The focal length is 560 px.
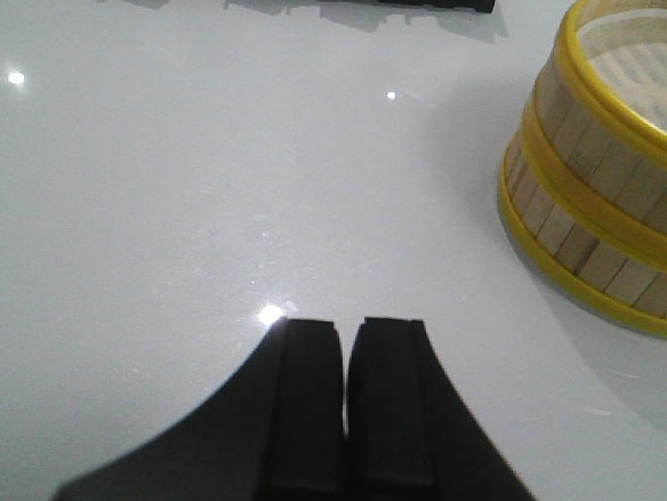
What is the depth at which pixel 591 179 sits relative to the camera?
1.024 ft

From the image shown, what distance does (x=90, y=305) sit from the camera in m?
0.336

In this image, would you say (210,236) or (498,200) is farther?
(498,200)

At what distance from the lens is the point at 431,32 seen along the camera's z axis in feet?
1.822

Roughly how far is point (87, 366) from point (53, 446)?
0.043 m

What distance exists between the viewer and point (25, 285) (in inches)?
13.46

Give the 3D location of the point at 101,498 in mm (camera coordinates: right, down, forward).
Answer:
(-25, 27, 63)

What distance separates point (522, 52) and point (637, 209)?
30.2 cm

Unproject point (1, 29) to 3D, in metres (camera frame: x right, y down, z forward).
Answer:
(-0.298, -0.198, 0.507)

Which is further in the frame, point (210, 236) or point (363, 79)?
point (363, 79)

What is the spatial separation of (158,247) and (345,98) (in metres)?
0.211

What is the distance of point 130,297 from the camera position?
341 mm

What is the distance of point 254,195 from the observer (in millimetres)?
400

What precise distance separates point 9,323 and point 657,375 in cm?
37.6

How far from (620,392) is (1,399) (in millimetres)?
337

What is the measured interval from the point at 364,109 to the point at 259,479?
16.98 inches

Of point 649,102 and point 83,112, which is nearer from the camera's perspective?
point 649,102

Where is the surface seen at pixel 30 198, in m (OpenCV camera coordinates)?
(-0.204, -0.035, 0.385)

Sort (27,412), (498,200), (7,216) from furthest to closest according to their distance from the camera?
(498,200)
(7,216)
(27,412)

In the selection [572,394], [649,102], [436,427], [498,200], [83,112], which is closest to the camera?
[436,427]

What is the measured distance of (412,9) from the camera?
58.1 centimetres

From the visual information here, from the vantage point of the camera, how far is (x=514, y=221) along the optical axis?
385mm

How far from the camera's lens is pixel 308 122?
1.491 feet
